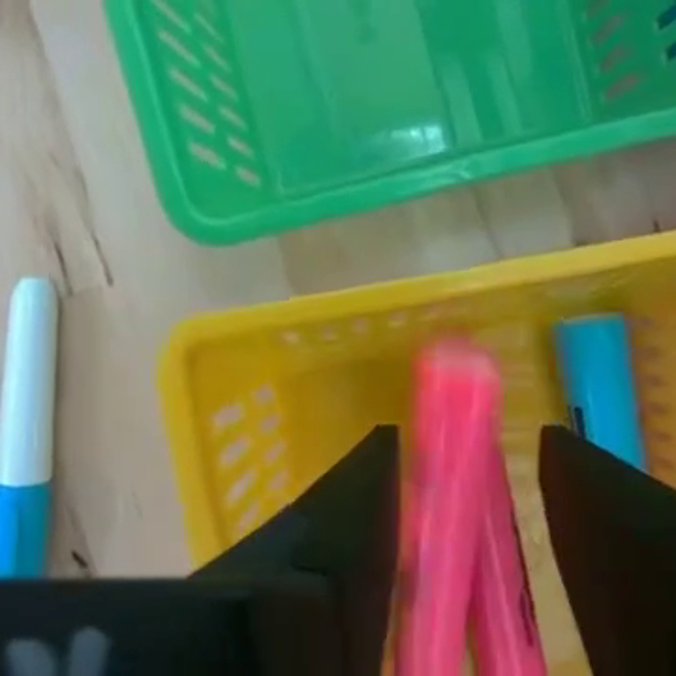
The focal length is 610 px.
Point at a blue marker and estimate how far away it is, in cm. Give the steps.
Position in the image: (598, 384)
Edges: (566, 399), (635, 390)
Size in the image = √((635 − 566)² + (399 − 390)²) = 70 px
True size ≈ 1.7 cm
Depth = focal length × true size ÷ size in the image = 610 × 1.7 ÷ 70 = 14.8 cm
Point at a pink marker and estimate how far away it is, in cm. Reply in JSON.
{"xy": [455, 491], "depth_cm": 10.2}
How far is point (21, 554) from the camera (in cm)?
14.8
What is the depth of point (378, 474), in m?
0.09
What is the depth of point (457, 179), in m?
0.11
